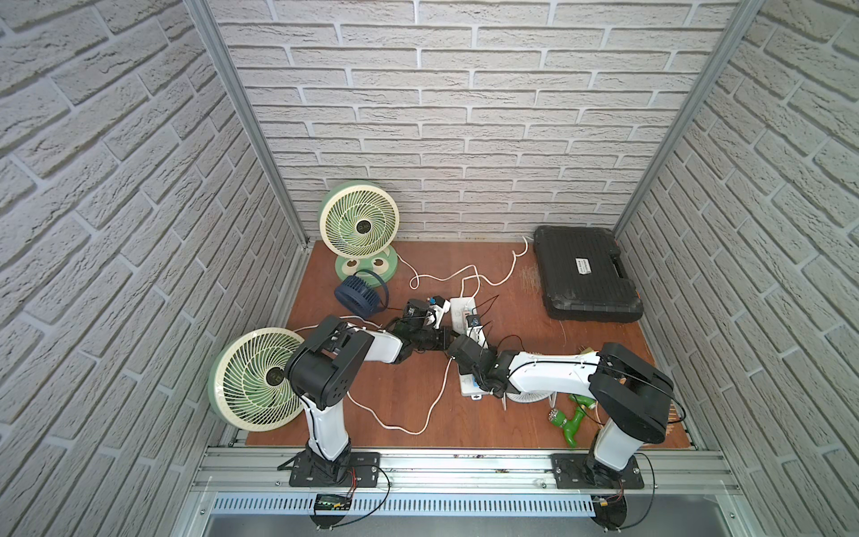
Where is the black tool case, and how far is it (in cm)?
(584, 276), 104.3 cm
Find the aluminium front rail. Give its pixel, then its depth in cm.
(719, 472), 78.6 cm
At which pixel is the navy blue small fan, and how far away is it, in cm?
(357, 297), 92.3 cm
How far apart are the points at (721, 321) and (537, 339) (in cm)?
44.1
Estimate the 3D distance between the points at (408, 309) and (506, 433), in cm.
39.8
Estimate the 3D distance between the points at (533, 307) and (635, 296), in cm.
30.3
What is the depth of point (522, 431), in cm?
81.5
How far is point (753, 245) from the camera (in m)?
0.69
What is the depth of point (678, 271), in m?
0.92
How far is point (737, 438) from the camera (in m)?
0.74
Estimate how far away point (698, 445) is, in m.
0.85
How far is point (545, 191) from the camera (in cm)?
110.1
